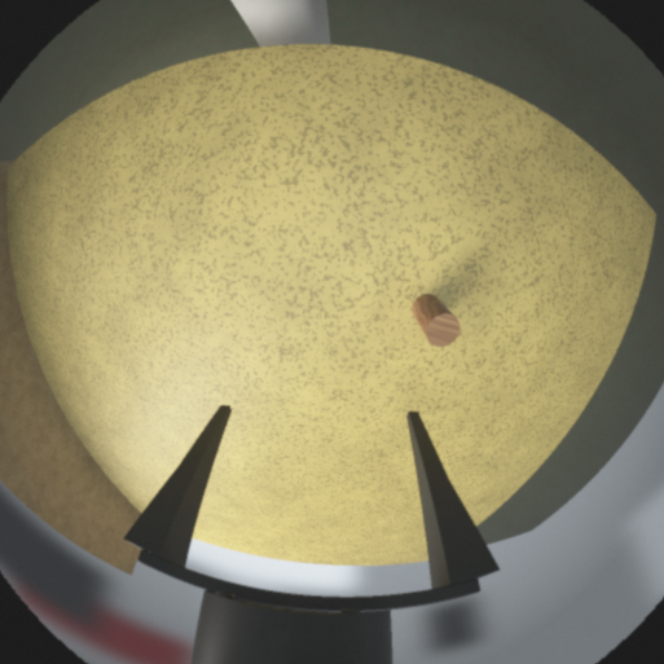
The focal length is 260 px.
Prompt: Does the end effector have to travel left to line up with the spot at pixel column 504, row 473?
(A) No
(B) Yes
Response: A

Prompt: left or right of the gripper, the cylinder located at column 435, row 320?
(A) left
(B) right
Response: B

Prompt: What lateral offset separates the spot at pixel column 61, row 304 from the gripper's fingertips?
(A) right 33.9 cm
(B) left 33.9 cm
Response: B

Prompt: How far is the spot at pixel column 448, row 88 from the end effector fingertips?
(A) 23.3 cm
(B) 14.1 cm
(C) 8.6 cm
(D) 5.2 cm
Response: A

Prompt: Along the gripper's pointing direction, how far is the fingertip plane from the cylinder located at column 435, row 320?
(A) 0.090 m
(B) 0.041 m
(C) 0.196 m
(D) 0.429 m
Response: B

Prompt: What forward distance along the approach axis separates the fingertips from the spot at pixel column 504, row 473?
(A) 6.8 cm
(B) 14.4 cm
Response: A

